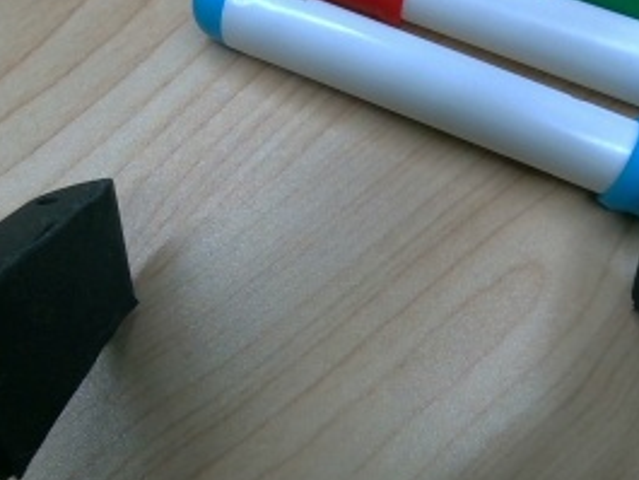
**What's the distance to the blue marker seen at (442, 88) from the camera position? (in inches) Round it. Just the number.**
4

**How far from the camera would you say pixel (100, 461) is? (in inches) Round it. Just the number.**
4

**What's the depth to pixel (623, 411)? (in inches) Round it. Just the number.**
3

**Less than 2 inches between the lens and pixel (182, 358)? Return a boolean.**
False

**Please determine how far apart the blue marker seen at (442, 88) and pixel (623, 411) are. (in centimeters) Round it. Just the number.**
7

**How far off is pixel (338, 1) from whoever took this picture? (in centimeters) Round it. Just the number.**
11

